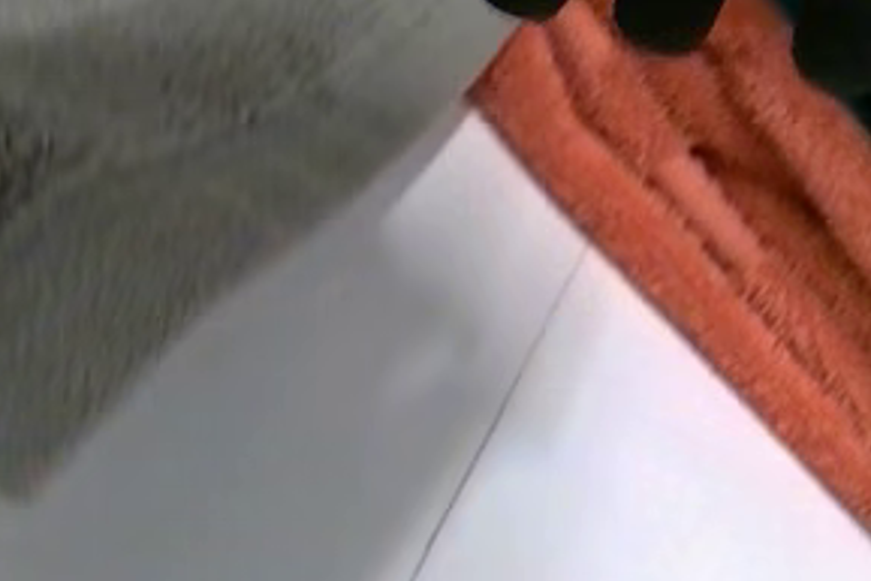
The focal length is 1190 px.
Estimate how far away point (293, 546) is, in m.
0.175
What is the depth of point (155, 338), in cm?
18.0
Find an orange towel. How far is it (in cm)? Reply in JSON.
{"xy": [724, 182], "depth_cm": 27.4}
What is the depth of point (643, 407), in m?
0.251
